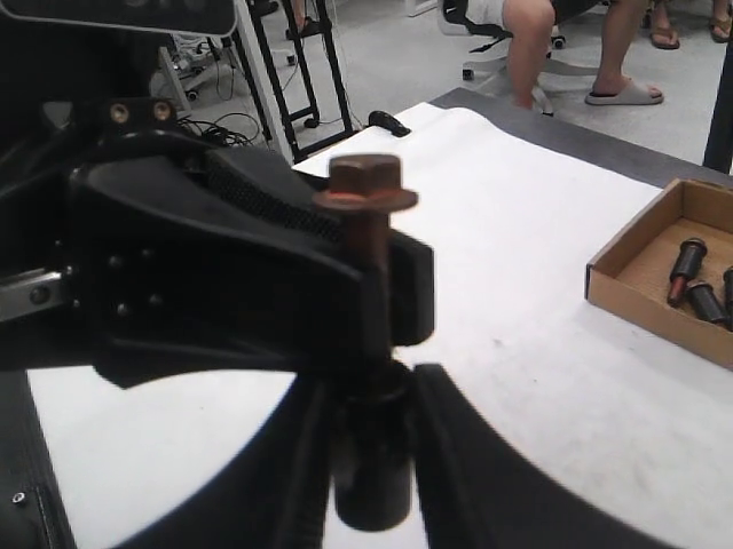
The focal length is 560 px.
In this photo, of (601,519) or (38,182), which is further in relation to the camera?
(38,182)

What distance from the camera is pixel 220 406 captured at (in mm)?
461

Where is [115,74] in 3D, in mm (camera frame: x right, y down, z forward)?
(-76, -53, 172)

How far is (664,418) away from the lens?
1.265 feet

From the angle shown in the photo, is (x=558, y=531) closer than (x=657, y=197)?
Yes

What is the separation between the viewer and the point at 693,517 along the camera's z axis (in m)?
0.334

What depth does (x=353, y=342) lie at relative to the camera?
0.343ft

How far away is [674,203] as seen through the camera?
1.701 ft

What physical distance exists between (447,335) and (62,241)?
371 millimetres

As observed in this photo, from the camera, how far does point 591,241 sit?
536mm

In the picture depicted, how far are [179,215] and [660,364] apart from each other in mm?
402

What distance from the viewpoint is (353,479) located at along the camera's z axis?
11.4cm

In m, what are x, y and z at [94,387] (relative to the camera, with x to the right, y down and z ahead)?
(-0.241, 0.122, 0.503)

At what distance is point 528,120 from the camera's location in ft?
2.415

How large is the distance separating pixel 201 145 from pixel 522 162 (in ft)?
1.802

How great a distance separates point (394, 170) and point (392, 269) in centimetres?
2.5

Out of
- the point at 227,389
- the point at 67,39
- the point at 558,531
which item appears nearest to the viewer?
the point at 558,531

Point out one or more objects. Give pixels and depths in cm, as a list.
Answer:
- sleeve [372, 474]: 11.2 cm
